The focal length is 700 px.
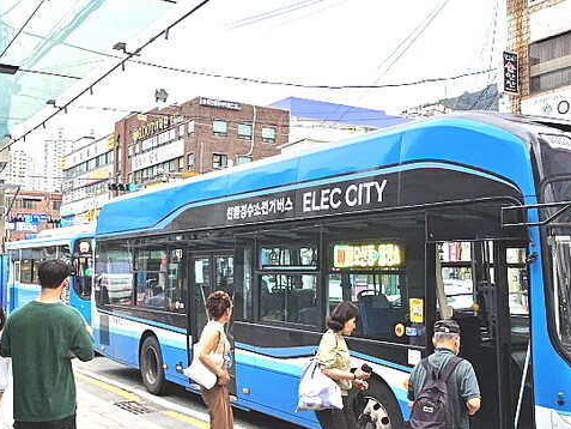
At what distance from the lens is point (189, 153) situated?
60100mm

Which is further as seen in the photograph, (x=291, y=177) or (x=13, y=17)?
(x=291, y=177)

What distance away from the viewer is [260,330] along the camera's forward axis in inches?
327

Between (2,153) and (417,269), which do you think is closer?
(417,269)

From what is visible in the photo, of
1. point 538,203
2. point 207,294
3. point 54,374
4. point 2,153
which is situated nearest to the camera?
point 54,374

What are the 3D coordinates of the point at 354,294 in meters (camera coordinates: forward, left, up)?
(6.98, -0.67, -0.78)

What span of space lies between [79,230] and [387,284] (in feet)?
40.5

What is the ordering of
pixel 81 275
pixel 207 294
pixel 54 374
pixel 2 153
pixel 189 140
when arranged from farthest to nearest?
1. pixel 189 140
2. pixel 2 153
3. pixel 81 275
4. pixel 207 294
5. pixel 54 374

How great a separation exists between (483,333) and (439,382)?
144cm

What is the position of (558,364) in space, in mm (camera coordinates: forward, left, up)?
(5209, -1930, -1069)

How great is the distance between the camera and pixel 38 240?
20.6m

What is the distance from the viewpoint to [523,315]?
17.9 ft

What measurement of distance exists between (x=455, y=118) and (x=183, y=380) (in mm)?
5856

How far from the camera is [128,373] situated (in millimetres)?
13262

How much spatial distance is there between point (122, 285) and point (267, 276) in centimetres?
466

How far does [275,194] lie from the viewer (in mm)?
8249

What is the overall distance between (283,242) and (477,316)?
2.69 metres

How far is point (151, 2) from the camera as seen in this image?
5.58 metres

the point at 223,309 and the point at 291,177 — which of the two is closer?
the point at 223,309

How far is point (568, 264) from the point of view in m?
5.38

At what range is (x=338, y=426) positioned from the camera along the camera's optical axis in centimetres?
549

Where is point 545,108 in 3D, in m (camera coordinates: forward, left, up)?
(27.17, -9.65, 3.98)

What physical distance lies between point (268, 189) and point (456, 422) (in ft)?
14.1
